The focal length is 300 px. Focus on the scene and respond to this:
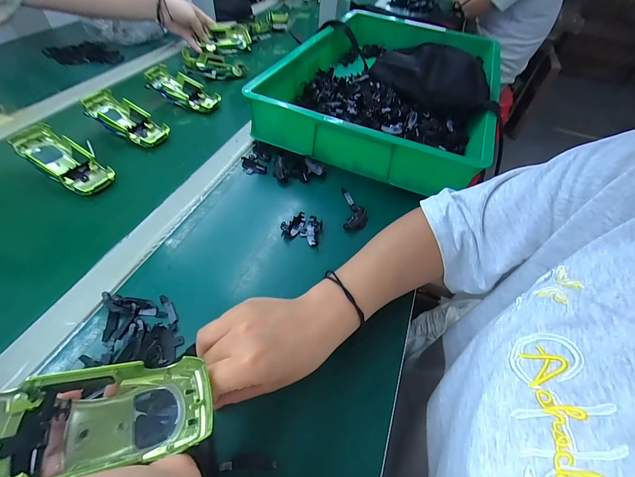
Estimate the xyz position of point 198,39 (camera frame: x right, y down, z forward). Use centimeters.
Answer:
(-28.1, -46.9, 70.8)

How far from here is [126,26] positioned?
0.710 meters

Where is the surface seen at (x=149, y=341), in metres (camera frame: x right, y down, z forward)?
(-0.151, 0.093, 0.270)

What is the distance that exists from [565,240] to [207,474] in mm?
325

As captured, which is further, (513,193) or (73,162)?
(73,162)

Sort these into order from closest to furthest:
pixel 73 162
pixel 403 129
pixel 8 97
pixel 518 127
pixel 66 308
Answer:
pixel 66 308 < pixel 73 162 < pixel 403 129 < pixel 8 97 < pixel 518 127

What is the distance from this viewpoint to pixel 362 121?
518 millimetres

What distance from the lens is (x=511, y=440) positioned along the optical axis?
0.638 feet

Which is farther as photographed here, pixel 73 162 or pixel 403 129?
pixel 403 129

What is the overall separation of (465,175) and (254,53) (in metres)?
0.667

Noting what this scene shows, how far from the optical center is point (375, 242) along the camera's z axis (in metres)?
0.322

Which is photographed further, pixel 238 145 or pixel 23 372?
pixel 238 145

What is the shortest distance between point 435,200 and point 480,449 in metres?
0.224

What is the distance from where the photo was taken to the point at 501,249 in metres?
0.276

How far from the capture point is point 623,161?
7.99 inches

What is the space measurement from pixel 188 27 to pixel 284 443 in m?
0.829

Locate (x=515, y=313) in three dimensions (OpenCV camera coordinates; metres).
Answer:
(0.155, 0.059, 0.234)

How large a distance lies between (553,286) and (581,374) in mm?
58

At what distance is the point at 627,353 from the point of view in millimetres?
164

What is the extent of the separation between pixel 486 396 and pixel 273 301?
176 mm

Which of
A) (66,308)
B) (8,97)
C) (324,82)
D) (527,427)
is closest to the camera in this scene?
(527,427)

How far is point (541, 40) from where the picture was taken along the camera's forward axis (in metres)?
1.180

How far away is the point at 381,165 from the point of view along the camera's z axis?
0.439 metres
